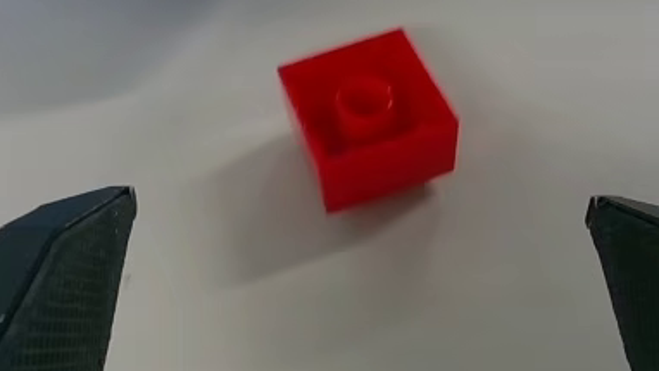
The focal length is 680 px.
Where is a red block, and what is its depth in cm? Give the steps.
Pixel: (376, 121)
Edge pixels: (350, 46), (401, 190)
Size in the image = √((401 - 350)² + (190 - 46)²) = 153 px
Actual size ≈ 3.5 cm
Distance from the camera = focal length × actual size / size in the image = 680 × 3.5 / 153 = 15.6 cm
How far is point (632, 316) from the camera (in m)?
0.091
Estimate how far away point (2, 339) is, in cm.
6.2
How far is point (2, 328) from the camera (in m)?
0.063
